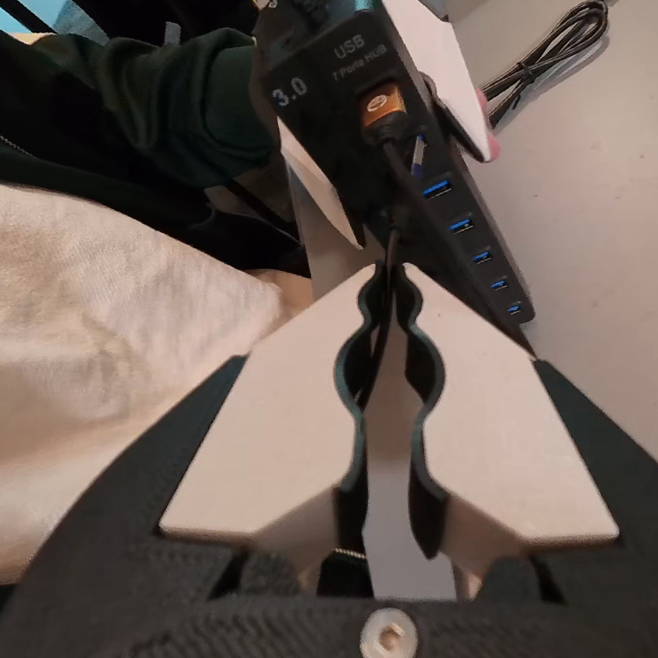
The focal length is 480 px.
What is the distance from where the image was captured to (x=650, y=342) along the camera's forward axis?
21.1 centimetres

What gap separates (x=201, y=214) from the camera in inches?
15.37

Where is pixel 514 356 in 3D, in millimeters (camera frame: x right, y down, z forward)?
(38, 5, 91)

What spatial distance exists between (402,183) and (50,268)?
210mm

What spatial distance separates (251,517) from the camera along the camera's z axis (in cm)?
6.9

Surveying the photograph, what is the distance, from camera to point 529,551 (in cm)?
6.1

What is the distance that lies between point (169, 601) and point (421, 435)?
4.0 cm

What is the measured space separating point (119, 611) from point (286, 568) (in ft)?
0.06

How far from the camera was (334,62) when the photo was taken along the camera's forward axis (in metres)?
0.14

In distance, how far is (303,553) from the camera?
72mm

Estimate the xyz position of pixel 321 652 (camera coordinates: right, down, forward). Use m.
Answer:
(0.000, 0.033, 0.051)

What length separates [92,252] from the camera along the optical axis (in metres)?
0.30

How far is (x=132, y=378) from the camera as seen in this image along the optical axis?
28.7 cm

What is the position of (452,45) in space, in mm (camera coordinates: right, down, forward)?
(52, -115, 184)

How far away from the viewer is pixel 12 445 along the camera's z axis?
0.23m
